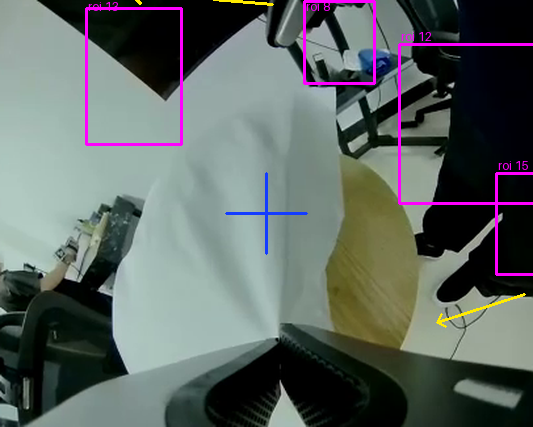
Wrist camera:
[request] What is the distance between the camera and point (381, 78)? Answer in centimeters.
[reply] About 59.7 centimetres
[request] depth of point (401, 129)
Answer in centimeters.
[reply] About 114.4 centimetres
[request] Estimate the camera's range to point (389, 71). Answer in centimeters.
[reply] About 58.9 centimetres
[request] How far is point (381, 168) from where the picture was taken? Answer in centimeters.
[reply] About 107.3 centimetres
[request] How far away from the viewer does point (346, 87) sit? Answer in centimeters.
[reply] About 67.7 centimetres
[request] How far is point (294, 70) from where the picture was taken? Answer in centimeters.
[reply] About 96.5 centimetres
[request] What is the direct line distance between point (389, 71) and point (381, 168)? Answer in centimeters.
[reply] About 59.9 centimetres
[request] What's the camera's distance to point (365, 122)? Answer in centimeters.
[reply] About 102.6 centimetres
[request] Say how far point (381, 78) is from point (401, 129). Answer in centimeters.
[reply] About 73.8 centimetres
